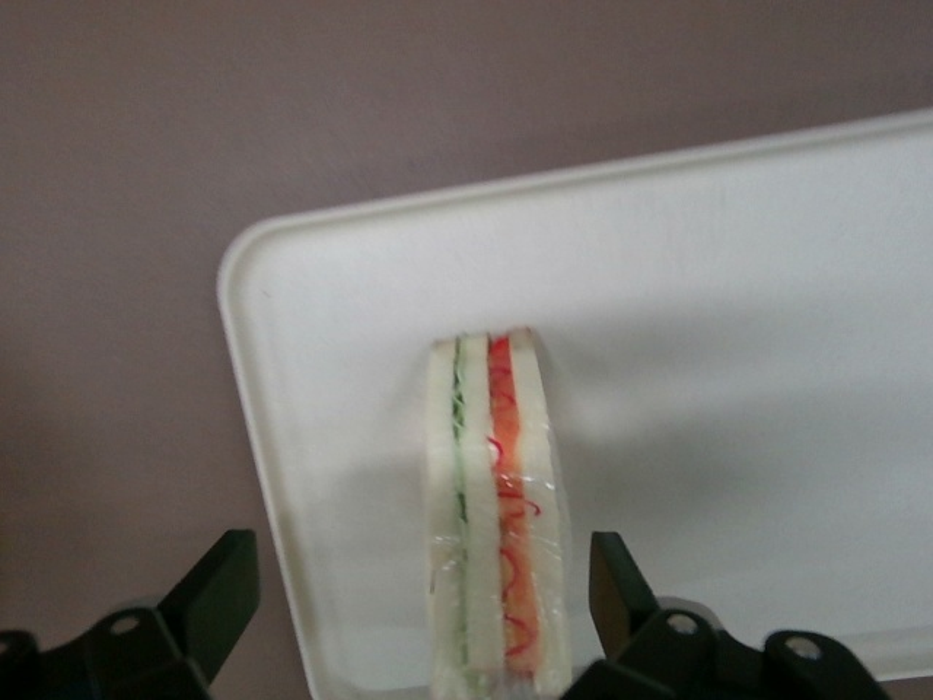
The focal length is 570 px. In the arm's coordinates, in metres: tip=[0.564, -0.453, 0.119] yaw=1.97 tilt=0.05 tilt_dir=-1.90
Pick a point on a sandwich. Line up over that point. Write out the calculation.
Sandwich: pixel (494, 495)
Spot straight below the gripper: (444, 468)
Offset right in the image ≈ 0.020 m
Offset up in the image ≈ -0.007 m
Image right, in the arm's axes = (cos(yaw), sin(yaw)) = (cos(1.97), sin(1.97)) = (-0.389, 0.921)
Image up, in the arm's axes = (-sin(yaw), cos(yaw)) = (-0.921, -0.389)
Move = offset right × image right + offset up × image up = 0.020 × (-0.389, 0.921) + (-0.007) × (-0.921, -0.389) = (-0.001, 0.021) m
Goal = tip + move = (0.564, -0.453) + (-0.001, 0.021) = (0.563, -0.432) m
Length of the move = √((-0.001)² + 0.021²) = 0.021 m
Lined up already (within 0.02 m)? 0.021 ≥ 0.02, so no
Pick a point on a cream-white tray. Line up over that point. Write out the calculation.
Cream-white tray: pixel (728, 365)
Spot straight below the gripper: (444, 468)
Offset right in the image ≈ 0.131 m
Offset up in the image ≈ 0.033 m
Image right, in the arm's axes = (cos(yaw), sin(yaw)) = (cos(1.97), sin(1.97)) = (-0.389, 0.921)
Image up, in the arm's axes = (-sin(yaw), cos(yaw)) = (-0.921, -0.389)
Move = offset right × image right + offset up × image up = 0.131 × (-0.389, 0.921) + 0.033 × (-0.921, -0.389) = (-0.081, 0.108) m
Goal = tip + move = (0.564, -0.453) + (-0.081, 0.108) = (0.483, -0.345) m
Length of the move = √((-0.081)² + 0.108²) = 0.135 m
Lined up already (within 0.02 m)? 0.135 ≥ 0.02, so no
